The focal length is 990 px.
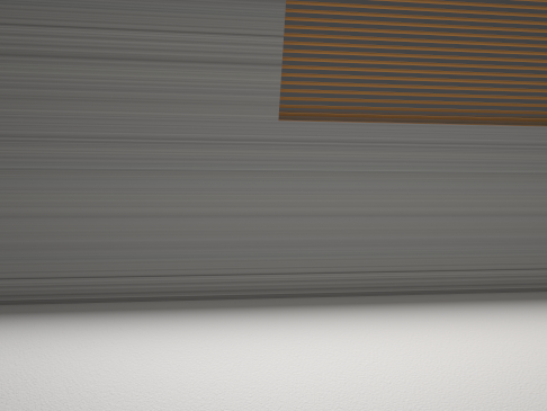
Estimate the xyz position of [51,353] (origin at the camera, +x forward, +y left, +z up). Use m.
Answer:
(3.11, 0.68, -0.45)

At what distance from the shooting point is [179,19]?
3339 mm

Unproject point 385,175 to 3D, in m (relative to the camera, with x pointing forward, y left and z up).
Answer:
(3.66, -0.41, 0.11)

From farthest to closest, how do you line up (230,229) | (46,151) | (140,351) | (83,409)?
(230,229) → (46,151) → (140,351) → (83,409)

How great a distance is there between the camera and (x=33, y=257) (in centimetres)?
345

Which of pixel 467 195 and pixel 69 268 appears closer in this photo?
pixel 69 268

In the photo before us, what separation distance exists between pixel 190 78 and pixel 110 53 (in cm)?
28

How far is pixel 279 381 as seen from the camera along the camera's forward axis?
301cm

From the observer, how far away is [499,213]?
380cm

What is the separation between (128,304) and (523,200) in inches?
60.7

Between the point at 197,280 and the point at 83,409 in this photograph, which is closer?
the point at 83,409

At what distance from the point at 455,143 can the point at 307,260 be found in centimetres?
70

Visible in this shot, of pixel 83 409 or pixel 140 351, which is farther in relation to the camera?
pixel 140 351

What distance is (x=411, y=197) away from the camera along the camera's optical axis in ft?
12.1

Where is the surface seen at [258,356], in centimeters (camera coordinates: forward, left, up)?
(317, 5, -47)

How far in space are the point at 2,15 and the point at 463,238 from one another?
1.86 metres

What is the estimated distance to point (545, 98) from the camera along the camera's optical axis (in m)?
3.80

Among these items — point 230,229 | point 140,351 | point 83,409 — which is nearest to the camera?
point 83,409

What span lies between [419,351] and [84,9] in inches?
61.9

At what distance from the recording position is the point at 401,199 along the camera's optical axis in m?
3.69

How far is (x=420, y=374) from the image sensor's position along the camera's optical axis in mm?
3111

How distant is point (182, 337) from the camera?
10.8 ft

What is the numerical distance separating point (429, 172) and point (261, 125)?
0.67 metres
